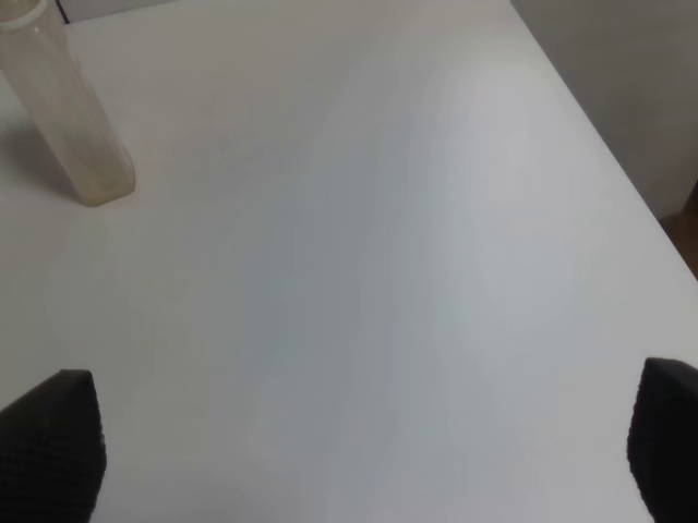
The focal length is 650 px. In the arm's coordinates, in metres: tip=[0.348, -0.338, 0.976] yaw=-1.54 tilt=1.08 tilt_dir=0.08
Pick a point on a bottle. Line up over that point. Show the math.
Bottle: at (45, 76)
Where the gripper would land: below the image
Error right in the image ≈ -0.199 m
Error up in the image ≈ 0.297 m
Image right, in the arm's axes = (cos(yaw), sin(yaw)) = (cos(-1.54), sin(-1.54)) = (0.031, -1.000)
Image up, in the arm's axes = (-sin(yaw), cos(yaw)) = (1.000, 0.031)
Move = error right · image right + error up · image up = -0.199 · (0.031, -1.000) + 0.297 · (1.000, 0.031) = (0.291, 0.208) m
New position = tip + move = (0.348, -0.338) + (0.291, 0.208) = (0.639, -0.130) m
Distance to move = √(0.291² + 0.208²) = 0.358 m
Lined up already (within 0.02 m)? 0.358 ≥ 0.02, so no
